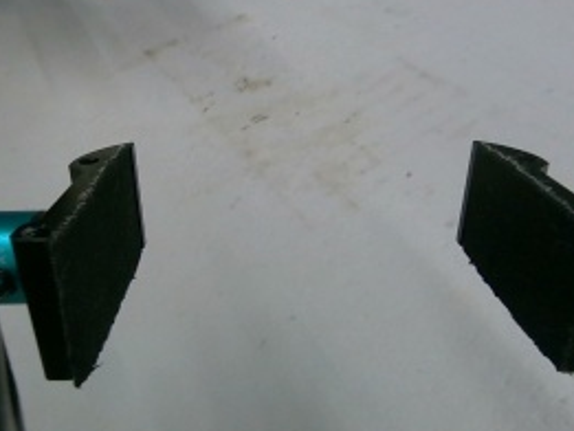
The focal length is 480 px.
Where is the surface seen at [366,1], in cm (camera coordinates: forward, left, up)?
(32.9, -5.5, 14.9)

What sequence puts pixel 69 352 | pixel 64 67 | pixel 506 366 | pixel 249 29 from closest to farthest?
1. pixel 69 352
2. pixel 506 366
3. pixel 64 67
4. pixel 249 29

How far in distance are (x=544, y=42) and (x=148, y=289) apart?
0.890ft

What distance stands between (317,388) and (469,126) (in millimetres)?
156

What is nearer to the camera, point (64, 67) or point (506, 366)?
point (506, 366)

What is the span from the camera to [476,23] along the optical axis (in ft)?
1.011

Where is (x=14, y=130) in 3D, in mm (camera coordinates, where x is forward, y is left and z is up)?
(252, 149, 46)

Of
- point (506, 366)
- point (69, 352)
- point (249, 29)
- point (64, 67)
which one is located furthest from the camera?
point (249, 29)

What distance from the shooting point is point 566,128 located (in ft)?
0.804

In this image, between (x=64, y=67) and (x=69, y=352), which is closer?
(x=69, y=352)

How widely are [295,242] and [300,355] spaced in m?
0.049

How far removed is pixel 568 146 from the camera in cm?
23.7

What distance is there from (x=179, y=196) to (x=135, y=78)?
10.2cm

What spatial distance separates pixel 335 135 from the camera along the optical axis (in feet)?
0.803

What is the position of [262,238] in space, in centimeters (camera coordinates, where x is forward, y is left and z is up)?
(20.5, 1.1, -1.0)

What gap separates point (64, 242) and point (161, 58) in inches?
9.65

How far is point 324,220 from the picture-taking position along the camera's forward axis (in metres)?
0.211

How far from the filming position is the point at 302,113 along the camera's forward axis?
25.6 cm

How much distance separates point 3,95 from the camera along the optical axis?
0.271m

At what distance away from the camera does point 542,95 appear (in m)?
0.262

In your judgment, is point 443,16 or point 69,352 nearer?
point 69,352

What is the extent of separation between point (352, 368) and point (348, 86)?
0.528 feet

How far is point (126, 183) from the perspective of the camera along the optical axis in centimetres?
10.0
